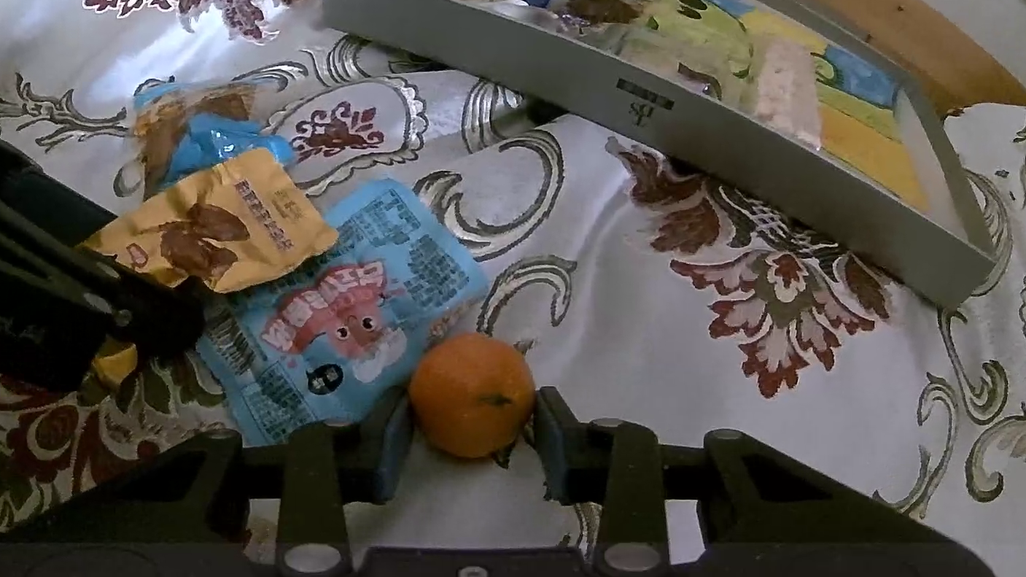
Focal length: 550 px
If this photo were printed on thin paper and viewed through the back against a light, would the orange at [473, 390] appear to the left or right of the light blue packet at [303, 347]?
left
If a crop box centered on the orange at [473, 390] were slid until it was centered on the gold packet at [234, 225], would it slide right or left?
left
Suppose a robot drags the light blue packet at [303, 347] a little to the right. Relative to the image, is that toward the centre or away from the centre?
toward the centre
